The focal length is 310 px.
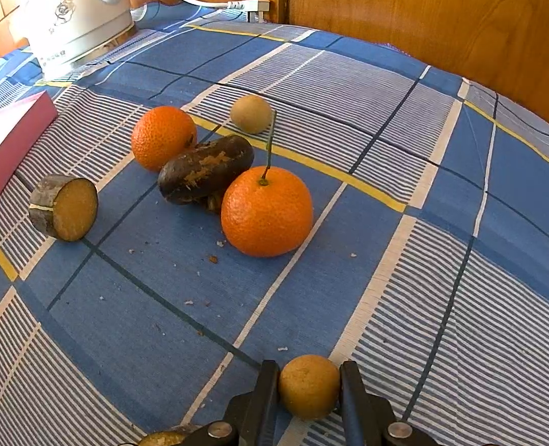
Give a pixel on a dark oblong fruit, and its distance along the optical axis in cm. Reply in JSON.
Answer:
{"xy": [206, 168], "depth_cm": 13.6}

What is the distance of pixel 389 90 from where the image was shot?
233mm

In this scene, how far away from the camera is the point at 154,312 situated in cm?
13.0

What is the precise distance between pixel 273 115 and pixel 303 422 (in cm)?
17.6

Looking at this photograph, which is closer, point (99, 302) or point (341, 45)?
point (99, 302)

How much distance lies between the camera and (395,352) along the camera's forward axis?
116 millimetres

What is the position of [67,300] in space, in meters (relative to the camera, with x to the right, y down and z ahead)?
(-0.109, 0.033, 0.134)

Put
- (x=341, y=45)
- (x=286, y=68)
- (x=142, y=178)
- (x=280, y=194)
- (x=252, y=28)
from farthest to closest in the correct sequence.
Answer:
1. (x=252, y=28)
2. (x=341, y=45)
3. (x=286, y=68)
4. (x=142, y=178)
5. (x=280, y=194)

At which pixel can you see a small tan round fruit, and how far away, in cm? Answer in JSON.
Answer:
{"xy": [309, 392], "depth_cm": 9.6}

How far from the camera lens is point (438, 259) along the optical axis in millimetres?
141

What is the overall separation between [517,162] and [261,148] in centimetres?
19.5

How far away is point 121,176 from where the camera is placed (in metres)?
0.182

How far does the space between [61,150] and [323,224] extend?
210mm

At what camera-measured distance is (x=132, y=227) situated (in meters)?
0.159

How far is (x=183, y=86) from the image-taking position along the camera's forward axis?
24.0 centimetres

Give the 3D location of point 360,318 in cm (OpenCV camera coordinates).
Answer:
(3.7, 4.0, 12.6)

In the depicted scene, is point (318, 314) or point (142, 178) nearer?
point (318, 314)

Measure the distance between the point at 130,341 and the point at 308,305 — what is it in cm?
8.2

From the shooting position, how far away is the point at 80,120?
226 millimetres
